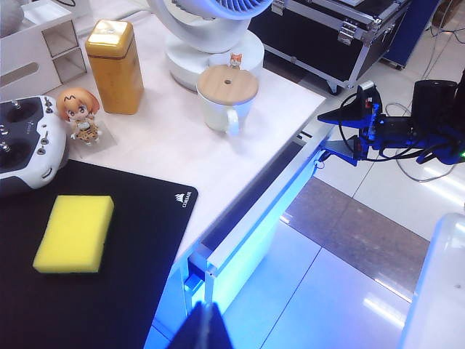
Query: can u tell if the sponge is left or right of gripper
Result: left
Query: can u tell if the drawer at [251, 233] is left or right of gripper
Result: right
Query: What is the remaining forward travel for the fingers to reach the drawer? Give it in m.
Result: 0.330 m
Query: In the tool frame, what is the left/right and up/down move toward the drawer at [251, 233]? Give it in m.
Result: 0.025 m to the right, then 0.239 m down
